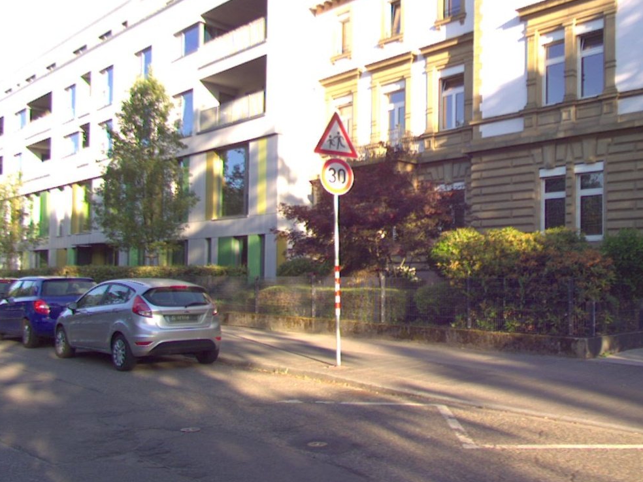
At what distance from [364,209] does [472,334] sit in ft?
13.0

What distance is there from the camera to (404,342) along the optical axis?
1420 cm

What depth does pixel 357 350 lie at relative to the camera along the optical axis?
13.1 m

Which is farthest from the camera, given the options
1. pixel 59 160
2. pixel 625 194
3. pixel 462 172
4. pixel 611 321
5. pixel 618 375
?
pixel 59 160

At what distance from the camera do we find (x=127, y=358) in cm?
1081

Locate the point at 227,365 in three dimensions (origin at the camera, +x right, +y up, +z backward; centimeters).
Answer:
(-161, -214, -1186)

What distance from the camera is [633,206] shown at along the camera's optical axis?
15.6 meters

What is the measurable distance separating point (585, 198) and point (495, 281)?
6.46 metres

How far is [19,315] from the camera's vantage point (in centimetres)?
1469

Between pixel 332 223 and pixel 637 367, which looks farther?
pixel 332 223

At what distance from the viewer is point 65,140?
140 feet

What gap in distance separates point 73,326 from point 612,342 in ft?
32.3

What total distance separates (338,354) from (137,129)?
726 inches

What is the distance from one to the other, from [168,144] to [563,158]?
67.0 ft

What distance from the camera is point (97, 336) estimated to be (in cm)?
1168

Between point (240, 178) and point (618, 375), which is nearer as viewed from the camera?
point (618, 375)

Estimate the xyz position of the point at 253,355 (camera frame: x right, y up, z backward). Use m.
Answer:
(-1.22, -2.10, -12.49)

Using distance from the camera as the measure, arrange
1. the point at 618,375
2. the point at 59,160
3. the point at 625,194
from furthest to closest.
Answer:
the point at 59,160
the point at 625,194
the point at 618,375

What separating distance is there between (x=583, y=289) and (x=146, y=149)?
2054 cm

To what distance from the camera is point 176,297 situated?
1125 centimetres

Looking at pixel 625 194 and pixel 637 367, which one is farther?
pixel 625 194

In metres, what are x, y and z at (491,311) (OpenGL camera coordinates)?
(3.37, -1.35, -12.57)

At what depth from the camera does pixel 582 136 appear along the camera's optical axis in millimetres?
16729
